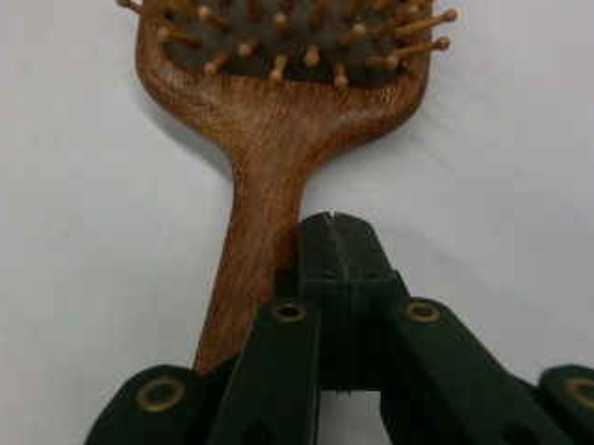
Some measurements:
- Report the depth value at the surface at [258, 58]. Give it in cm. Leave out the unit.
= 9.9
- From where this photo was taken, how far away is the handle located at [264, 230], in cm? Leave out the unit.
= 9.3
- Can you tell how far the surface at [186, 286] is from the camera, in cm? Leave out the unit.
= 11.2
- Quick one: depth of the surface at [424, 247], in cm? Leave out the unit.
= 11.8
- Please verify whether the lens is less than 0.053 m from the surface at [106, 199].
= No
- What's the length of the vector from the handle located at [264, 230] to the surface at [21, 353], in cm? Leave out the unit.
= 7.4
